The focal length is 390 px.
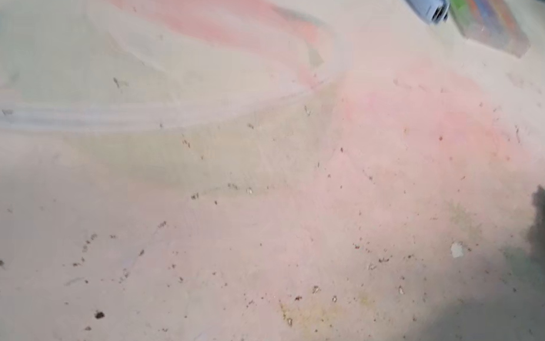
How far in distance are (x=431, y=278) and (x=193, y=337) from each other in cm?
14.1

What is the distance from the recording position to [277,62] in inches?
12.45

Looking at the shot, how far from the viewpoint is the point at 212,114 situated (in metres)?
0.263

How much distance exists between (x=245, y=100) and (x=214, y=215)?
9.1 centimetres

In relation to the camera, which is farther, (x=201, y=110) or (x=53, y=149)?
(x=201, y=110)

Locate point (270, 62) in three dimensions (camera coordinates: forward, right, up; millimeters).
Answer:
(315, 2, 71)

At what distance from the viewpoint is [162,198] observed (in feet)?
0.708

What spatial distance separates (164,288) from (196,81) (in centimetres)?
13.6

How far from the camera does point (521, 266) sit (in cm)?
25.3

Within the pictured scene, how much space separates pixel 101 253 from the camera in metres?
0.190

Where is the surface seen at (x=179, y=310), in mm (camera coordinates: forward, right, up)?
(180, -40, -59)

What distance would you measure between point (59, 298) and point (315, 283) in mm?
110

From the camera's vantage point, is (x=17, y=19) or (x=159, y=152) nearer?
(x=159, y=152)

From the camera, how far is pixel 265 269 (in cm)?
20.2

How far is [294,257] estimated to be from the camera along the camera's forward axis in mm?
211

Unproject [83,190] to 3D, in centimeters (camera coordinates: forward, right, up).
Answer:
(20.8, -8.5, -1.1)

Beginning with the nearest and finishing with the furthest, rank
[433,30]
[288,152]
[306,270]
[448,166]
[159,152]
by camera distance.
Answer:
[306,270] < [159,152] < [288,152] < [448,166] < [433,30]

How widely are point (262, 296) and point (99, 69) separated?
155 mm

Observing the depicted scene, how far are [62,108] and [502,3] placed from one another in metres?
0.530

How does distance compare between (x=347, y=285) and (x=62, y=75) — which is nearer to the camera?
(x=347, y=285)

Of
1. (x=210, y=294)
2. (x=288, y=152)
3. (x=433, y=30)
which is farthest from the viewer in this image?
(x=433, y=30)

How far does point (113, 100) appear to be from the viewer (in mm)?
250

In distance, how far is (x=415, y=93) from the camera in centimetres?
35.1
